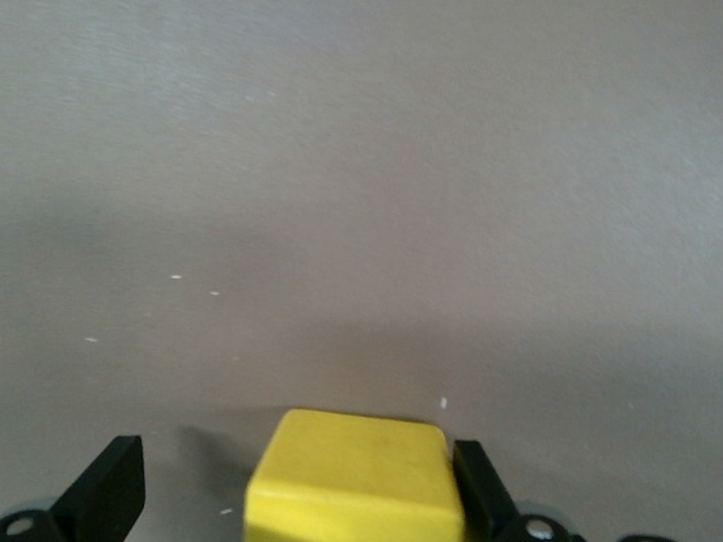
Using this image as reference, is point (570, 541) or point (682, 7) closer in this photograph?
point (570, 541)

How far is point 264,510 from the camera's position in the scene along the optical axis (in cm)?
11.7

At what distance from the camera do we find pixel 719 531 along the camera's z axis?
164 millimetres

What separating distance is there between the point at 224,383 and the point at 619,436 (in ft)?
0.397

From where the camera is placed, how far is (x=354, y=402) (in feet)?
0.535

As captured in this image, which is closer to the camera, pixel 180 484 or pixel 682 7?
pixel 682 7

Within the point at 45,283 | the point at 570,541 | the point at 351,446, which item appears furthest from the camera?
the point at 45,283

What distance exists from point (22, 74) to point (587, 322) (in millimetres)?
187

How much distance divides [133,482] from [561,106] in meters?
0.159

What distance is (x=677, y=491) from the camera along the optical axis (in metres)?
0.163

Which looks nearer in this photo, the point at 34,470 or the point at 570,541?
the point at 570,541

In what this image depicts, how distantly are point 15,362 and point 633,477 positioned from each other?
0.198 metres

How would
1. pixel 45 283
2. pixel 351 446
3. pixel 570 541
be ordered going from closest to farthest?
pixel 570 541 < pixel 351 446 < pixel 45 283

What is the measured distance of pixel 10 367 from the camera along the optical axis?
166 millimetres

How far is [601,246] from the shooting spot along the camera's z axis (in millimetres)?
155

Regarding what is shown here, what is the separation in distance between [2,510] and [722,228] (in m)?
0.243

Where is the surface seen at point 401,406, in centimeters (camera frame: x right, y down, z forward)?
(1.2, 4.2, 16.3)

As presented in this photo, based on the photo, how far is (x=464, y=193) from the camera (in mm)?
155

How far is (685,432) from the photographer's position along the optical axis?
0.527ft

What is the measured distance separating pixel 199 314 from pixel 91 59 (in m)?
0.084

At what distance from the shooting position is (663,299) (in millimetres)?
156

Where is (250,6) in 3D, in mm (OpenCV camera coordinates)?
(-32, -78, 150)

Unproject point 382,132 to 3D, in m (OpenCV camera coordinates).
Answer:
(0.006, -0.041, 0.153)
